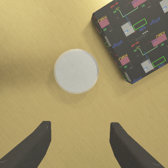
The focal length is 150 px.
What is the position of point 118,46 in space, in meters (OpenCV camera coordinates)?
(0.062, -0.068, 0.264)

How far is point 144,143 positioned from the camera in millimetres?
340

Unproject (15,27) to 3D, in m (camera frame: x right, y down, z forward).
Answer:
(-0.135, -0.112, 0.290)

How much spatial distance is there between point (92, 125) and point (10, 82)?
199mm

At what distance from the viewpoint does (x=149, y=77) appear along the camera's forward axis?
0.32m

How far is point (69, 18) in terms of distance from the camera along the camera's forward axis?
0.953ft

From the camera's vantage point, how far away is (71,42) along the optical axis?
29.8cm

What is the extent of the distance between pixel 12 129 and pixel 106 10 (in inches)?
12.13

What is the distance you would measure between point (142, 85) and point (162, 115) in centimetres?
8.4

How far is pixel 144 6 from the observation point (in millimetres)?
255

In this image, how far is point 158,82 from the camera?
1.040 feet

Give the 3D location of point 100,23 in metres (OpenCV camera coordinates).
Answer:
(0.029, -0.105, 0.257)

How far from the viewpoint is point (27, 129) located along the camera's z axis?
326mm

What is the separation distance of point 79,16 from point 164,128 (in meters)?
0.31

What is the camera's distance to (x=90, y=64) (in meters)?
0.27

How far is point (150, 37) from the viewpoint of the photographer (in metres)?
0.26
